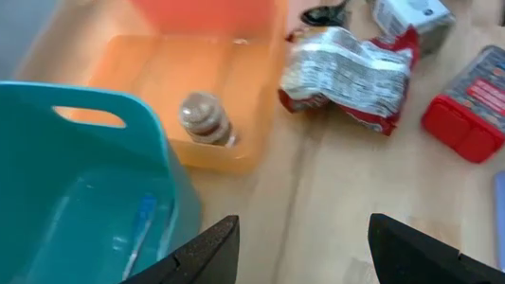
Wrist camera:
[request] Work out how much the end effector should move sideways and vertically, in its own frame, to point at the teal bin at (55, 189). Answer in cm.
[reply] It's 23.6 cm left and 6.6 cm down in the gripper's frame.
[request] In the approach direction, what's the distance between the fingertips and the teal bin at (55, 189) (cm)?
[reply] Roughly 18.7 cm.
